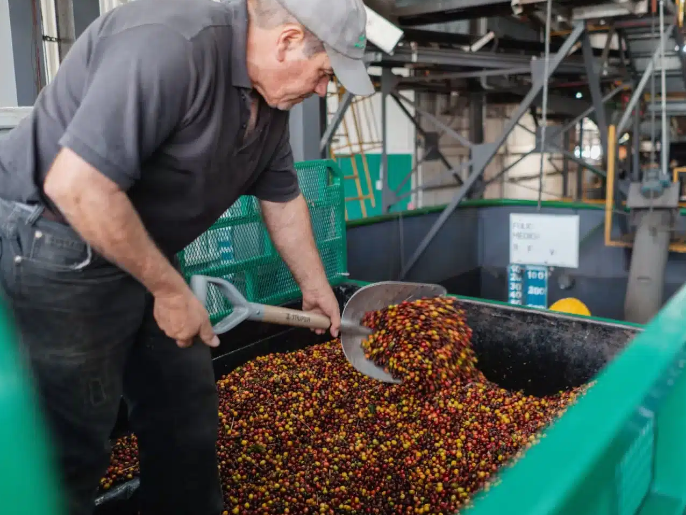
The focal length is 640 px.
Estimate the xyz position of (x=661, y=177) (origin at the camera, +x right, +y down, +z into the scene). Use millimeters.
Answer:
(2929, -732, 5769)

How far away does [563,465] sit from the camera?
0.51 meters

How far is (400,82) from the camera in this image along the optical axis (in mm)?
8182

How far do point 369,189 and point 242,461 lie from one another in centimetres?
825

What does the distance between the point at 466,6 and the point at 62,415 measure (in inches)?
211

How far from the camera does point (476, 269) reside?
7781mm

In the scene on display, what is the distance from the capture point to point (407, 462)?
9.21 feet

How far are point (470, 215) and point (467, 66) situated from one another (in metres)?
1.82

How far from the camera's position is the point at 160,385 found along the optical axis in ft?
6.96

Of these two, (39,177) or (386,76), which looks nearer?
(39,177)

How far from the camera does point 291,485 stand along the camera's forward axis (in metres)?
2.75

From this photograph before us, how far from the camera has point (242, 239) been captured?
3602 millimetres

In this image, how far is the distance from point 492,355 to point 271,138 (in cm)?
207

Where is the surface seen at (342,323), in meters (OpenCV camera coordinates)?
(0.00, 0.31, 3.08)

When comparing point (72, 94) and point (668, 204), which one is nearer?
point (72, 94)

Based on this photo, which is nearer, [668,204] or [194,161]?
[194,161]

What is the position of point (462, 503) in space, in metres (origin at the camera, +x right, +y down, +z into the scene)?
(0.48, 0.98, 2.56)

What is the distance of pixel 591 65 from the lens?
19.4 feet

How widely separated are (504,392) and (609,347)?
22.6 inches

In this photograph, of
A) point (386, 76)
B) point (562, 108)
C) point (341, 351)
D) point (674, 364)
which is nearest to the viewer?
point (674, 364)

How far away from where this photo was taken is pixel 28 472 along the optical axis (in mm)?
714

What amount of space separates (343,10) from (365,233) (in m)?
4.34

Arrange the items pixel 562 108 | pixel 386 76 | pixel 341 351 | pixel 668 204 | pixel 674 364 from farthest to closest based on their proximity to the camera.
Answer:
pixel 562 108 → pixel 386 76 → pixel 668 204 → pixel 341 351 → pixel 674 364
